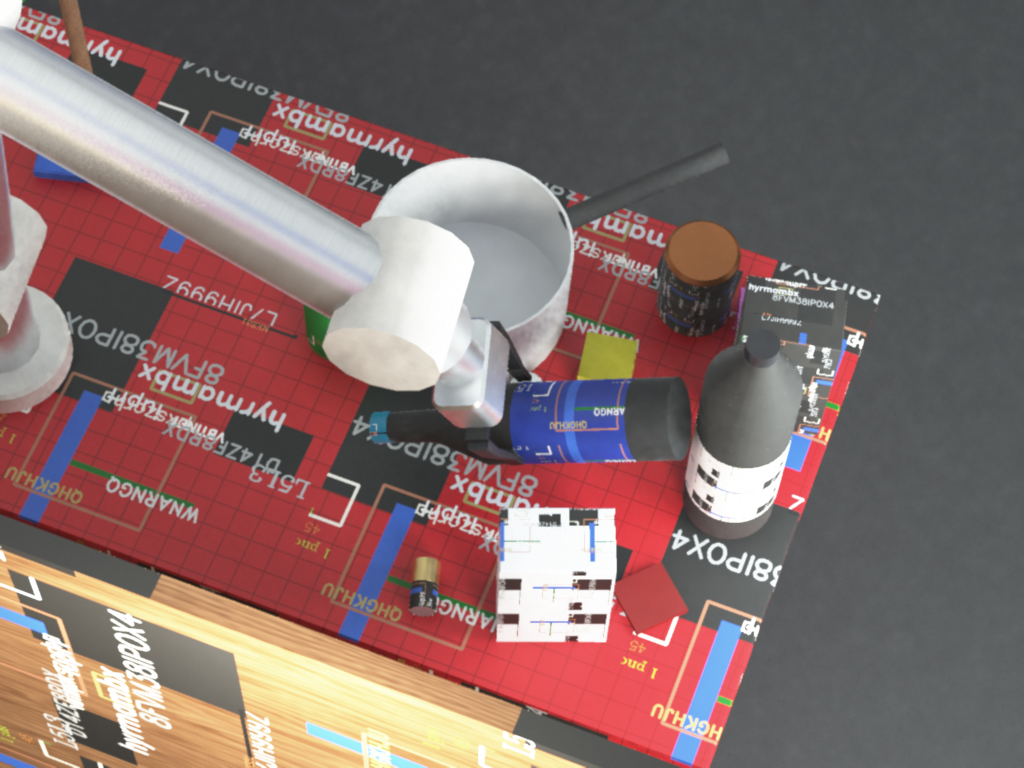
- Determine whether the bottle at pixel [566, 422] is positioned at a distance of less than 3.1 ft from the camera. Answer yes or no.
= No.
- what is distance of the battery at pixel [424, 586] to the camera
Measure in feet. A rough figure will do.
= 8
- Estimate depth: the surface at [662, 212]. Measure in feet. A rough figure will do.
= 11
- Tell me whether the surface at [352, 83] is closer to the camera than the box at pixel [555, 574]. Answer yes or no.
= No.
